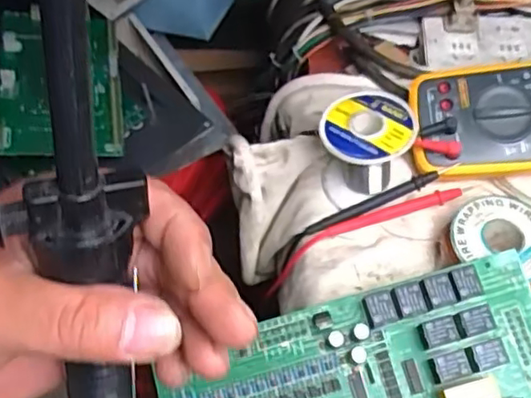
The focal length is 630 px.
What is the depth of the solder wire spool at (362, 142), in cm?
45.7
